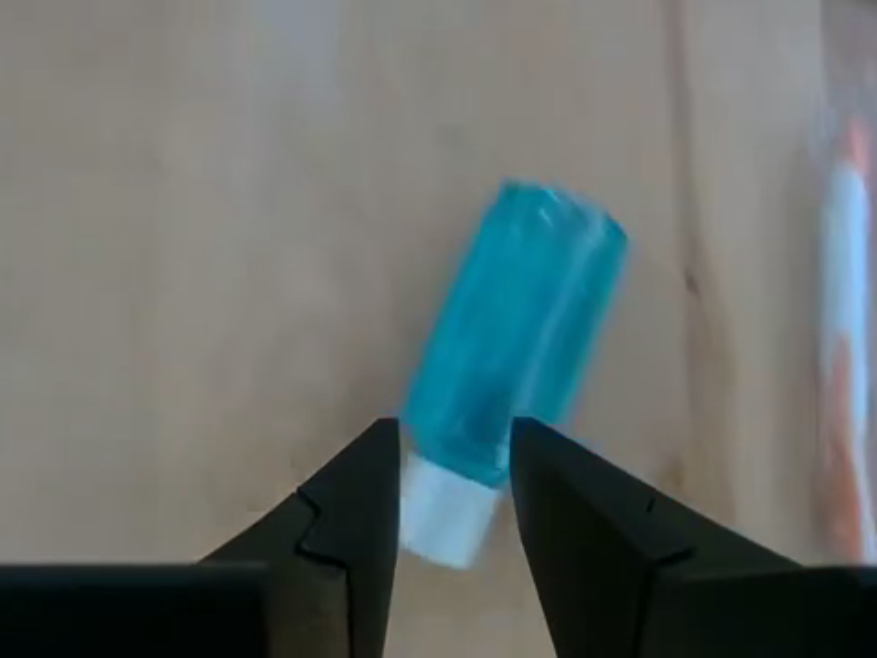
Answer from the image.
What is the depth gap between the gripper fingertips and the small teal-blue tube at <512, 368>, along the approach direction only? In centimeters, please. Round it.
approx. 3 cm
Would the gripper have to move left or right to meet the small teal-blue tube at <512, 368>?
right
